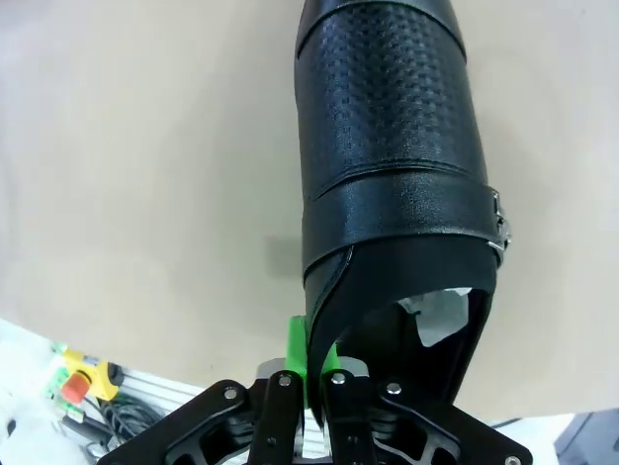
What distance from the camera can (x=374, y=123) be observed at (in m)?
0.109

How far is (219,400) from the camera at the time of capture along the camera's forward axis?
91mm

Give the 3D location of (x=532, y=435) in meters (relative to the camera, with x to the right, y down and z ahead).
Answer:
(0.323, 0.292, 0.387)

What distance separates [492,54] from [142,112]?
0.211 meters

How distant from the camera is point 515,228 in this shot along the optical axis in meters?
0.203

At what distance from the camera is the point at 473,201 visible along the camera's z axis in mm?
103

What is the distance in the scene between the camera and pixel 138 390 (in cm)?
50.3

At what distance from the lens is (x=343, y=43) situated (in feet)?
0.381

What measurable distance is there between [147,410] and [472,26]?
654mm

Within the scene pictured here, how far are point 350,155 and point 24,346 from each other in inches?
24.14

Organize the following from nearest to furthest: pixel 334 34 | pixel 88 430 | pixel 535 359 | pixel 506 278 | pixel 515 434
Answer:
pixel 334 34 → pixel 506 278 → pixel 535 359 → pixel 515 434 → pixel 88 430

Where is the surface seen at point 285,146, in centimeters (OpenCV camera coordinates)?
(-1.4, -4.9, 20.1)

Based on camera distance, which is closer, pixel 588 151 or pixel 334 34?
pixel 334 34

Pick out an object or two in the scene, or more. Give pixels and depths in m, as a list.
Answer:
- glossy black shoe (386,171): 0.105 m
- red stop button (74,382): 0.408 m

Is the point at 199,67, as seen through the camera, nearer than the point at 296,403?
No

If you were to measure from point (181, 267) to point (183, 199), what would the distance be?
5.1 cm

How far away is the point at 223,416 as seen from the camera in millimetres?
87

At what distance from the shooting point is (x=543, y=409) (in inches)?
10.37
